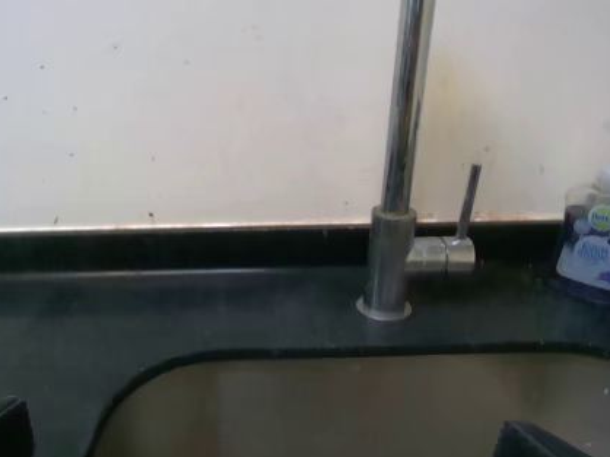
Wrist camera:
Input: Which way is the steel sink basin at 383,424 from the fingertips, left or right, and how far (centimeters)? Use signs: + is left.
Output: -9.8
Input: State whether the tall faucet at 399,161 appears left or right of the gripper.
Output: right
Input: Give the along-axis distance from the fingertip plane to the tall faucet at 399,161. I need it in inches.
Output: 11.5
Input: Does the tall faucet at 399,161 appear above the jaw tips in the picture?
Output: yes
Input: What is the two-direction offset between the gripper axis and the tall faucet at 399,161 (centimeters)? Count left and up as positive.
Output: (-10.1, -2.9)
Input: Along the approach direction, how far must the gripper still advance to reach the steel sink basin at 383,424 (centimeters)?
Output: 22.1
